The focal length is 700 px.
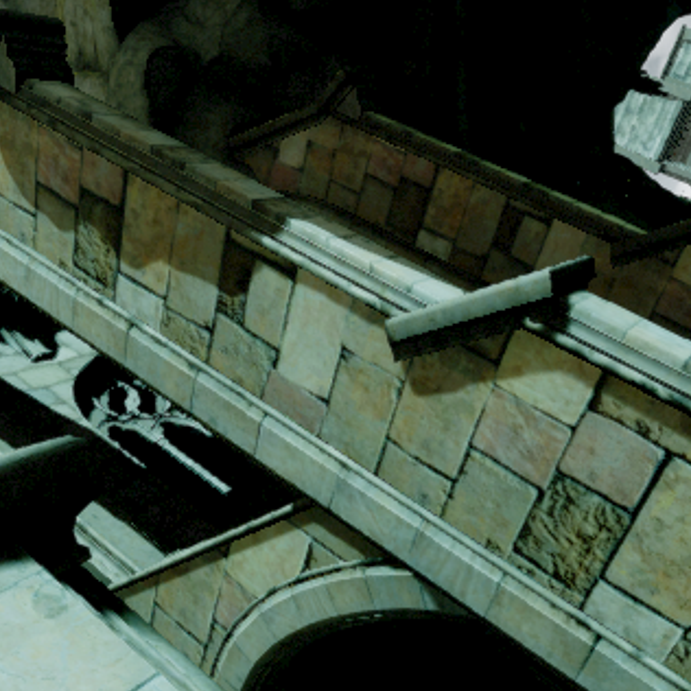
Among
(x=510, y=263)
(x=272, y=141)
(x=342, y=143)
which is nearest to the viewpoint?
(x=510, y=263)

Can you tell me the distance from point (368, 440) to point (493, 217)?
6.20 m

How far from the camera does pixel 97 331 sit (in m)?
7.65

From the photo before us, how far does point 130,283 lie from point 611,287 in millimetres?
6638

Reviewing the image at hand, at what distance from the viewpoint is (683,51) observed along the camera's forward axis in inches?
1825

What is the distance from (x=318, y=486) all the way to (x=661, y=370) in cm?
317

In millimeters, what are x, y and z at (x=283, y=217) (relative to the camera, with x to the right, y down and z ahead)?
(-485, -1047, 6062)

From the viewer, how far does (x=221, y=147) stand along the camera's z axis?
1384cm

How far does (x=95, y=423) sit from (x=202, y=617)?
17.3ft

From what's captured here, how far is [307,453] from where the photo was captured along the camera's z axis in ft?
20.4

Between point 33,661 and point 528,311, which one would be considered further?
point 528,311

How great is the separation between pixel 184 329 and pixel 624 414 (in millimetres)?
4215

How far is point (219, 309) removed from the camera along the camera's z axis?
6.59 meters

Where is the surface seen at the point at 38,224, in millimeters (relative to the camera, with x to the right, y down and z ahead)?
(-3165, -1235, 7949)

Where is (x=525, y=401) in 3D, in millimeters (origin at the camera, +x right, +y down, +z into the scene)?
(1310, 409, 4899)

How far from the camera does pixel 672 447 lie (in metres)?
4.32

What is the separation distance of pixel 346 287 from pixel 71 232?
353 centimetres

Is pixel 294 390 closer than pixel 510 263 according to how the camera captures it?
Yes

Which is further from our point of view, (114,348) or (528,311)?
(114,348)

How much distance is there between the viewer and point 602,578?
15.8 feet

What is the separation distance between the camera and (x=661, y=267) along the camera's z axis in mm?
9553

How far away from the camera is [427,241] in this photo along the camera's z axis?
38.7ft

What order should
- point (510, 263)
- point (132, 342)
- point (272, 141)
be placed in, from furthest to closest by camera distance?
1. point (272, 141)
2. point (510, 263)
3. point (132, 342)
